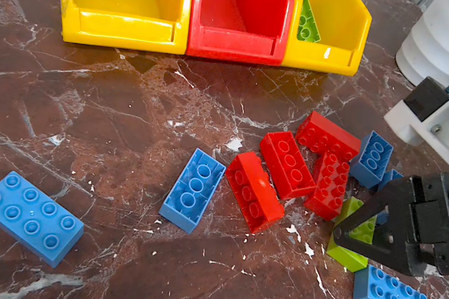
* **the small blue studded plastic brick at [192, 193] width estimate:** 33 millimeters
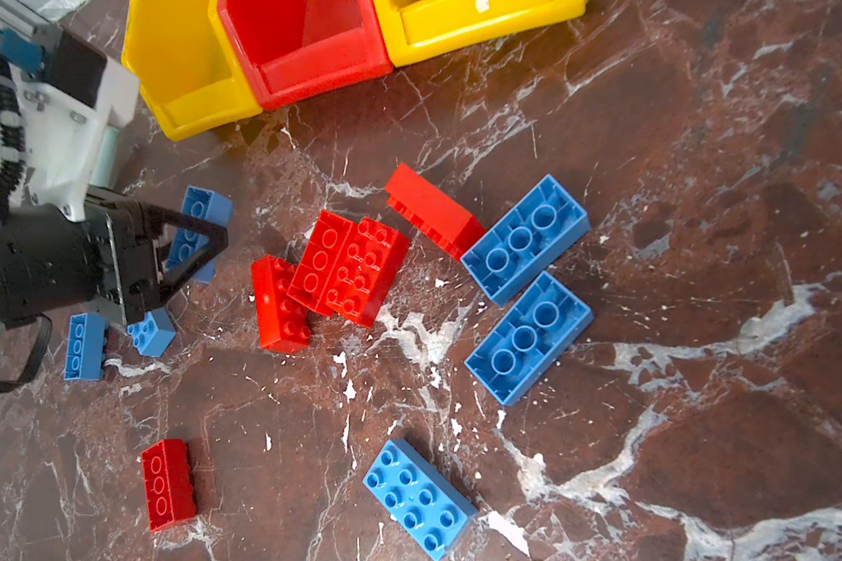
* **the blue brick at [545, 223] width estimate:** 37 millimeters
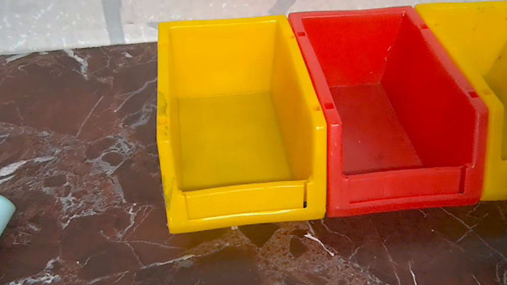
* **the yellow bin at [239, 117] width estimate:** 119 millimeters
